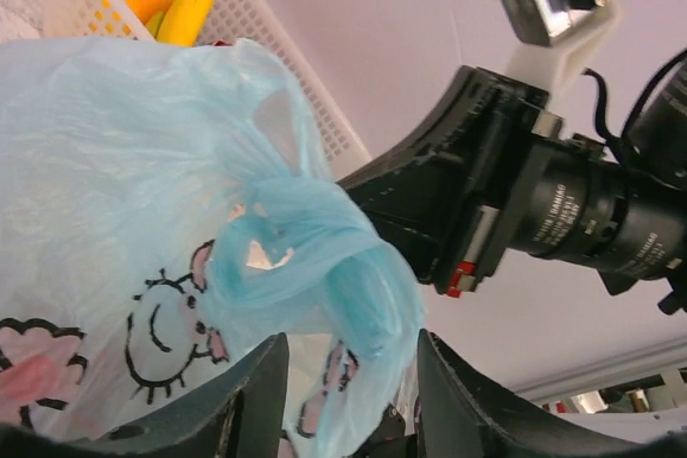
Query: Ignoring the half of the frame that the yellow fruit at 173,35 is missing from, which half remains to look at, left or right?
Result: left
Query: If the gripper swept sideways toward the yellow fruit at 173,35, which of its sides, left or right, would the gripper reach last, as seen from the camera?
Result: left
